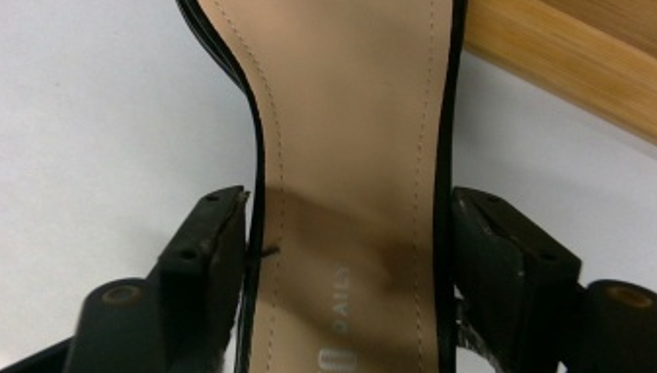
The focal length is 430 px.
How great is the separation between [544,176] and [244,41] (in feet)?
0.363

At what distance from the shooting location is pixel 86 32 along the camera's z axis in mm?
142

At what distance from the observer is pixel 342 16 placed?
89 mm

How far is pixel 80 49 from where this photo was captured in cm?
14.3

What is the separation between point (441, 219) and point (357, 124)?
2.7cm

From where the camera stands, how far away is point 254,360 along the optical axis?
8.5 cm

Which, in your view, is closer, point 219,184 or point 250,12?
point 250,12

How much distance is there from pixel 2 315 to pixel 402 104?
6.35 inches

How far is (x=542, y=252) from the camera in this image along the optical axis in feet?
0.237

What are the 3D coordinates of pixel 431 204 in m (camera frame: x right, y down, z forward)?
(0.022, 0.004, 0.091)

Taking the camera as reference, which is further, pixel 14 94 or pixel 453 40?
pixel 14 94

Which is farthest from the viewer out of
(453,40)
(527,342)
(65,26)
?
(65,26)

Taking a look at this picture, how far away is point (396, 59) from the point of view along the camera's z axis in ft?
0.295

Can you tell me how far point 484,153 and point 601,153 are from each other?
0.039 m

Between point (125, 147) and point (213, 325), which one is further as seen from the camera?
point (125, 147)

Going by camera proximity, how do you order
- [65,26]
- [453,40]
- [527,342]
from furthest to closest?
[65,26]
[453,40]
[527,342]

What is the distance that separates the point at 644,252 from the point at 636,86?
2.21 inches

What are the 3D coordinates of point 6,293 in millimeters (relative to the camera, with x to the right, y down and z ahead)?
(-118, 39, 149)

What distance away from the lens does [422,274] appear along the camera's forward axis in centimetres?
8.9

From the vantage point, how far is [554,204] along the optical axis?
0.480ft

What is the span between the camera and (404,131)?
0.090 metres

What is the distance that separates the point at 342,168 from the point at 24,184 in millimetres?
125

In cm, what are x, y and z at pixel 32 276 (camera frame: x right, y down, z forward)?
(-10.8, 3.3, 14.8)
